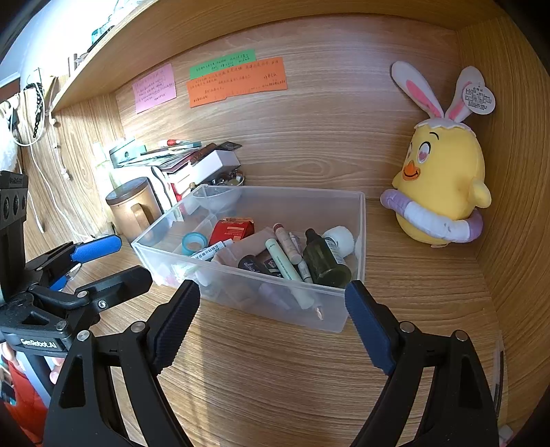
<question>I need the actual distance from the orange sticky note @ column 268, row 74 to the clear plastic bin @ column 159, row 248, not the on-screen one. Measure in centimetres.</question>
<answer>33.1</answer>
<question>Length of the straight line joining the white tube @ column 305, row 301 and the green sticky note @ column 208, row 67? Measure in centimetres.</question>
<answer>42.3</answer>
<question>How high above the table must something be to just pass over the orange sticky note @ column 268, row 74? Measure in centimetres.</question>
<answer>26.3</answer>
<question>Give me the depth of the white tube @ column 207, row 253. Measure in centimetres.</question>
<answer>25.7</answer>
